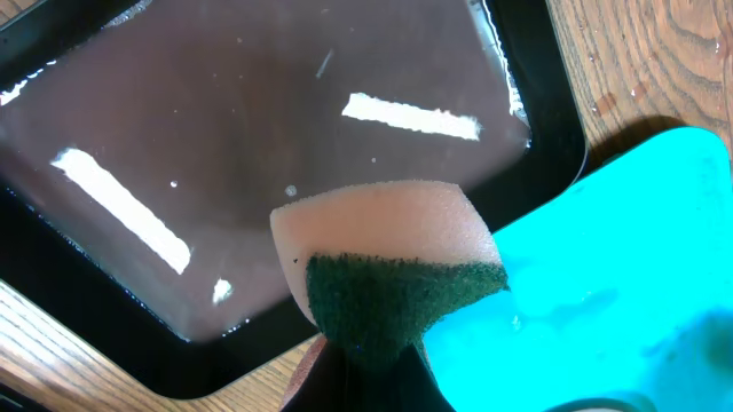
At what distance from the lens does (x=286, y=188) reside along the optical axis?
0.694 feet

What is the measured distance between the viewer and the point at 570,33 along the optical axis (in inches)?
8.13

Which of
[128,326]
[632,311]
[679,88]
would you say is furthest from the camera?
[632,311]

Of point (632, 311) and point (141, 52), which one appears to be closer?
point (141, 52)

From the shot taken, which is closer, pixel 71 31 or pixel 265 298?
pixel 71 31

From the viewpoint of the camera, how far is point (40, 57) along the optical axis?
16.2 centimetres

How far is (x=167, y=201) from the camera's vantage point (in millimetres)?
203

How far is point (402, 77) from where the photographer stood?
0.648ft

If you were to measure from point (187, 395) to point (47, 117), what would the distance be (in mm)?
163

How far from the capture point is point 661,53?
22.1cm

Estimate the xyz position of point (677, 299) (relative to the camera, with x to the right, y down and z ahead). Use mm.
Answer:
(259, 77, 307)

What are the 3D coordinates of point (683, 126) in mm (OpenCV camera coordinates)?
(193, -50, 225)

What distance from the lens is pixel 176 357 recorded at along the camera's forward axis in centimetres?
22.9

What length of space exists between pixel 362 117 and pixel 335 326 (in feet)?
0.486

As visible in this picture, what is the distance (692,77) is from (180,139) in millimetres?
306

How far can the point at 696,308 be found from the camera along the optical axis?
31.6 cm

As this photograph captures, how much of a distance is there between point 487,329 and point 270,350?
0.536 ft
